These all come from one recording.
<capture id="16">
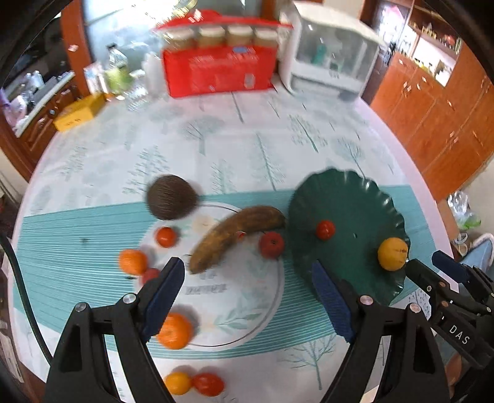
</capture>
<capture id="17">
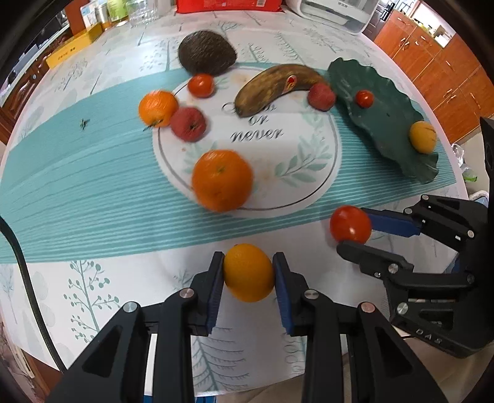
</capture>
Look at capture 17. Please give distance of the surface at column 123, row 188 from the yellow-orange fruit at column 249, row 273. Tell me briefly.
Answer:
The distance is about 133 millimeters.
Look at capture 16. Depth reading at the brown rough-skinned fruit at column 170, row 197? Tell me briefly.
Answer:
I'd say 221 millimeters.
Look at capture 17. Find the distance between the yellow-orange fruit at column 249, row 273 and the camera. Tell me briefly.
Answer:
Around 100 millimeters.
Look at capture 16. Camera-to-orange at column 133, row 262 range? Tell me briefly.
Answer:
193 millimeters, roughly.
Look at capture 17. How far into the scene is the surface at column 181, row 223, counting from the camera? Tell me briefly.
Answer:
That's 146 millimeters.
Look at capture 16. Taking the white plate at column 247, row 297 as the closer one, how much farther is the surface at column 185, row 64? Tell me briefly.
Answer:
by 107 millimeters
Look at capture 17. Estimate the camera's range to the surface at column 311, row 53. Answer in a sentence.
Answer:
The camera is 241 millimeters from the surface at column 311, row 53.
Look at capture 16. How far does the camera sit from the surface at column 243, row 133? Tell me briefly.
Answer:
That's 360 millimeters.
